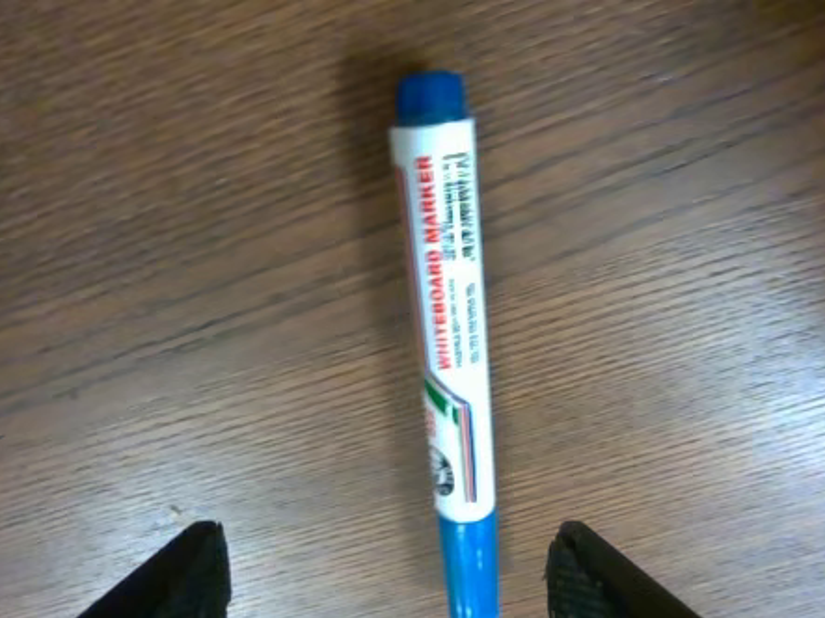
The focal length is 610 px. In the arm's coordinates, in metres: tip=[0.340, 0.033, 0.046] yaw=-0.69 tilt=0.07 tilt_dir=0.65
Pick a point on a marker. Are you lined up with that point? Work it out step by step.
Marker: at (453, 335)
Spot straight below the gripper: (388, 387)
Gap right in the image ~ 0.013 m
Gap up in the image ~ 0.020 m
Image right, in the arm's axes = (cos(yaw), sin(yaw)) = (cos(-0.69), sin(-0.69)) = (0.771, -0.637)
Image up, in the arm's axes = (-sin(yaw), cos(yaw)) = (0.637, 0.771)
Move = gap right * image right + gap up * image up = 0.013 * (0.771, -0.637) + 0.020 * (0.637, 0.771) = (0.023, 0.007) m
Goal = tip + move = (0.340, 0.033) + (0.023, 0.007) = (0.363, 0.040) m
Length of the move = sqrt(0.023**2 + 0.007**2) = 0.024 m
Lined up (within 0.02 m)? 0.024 >= 0.02, so no
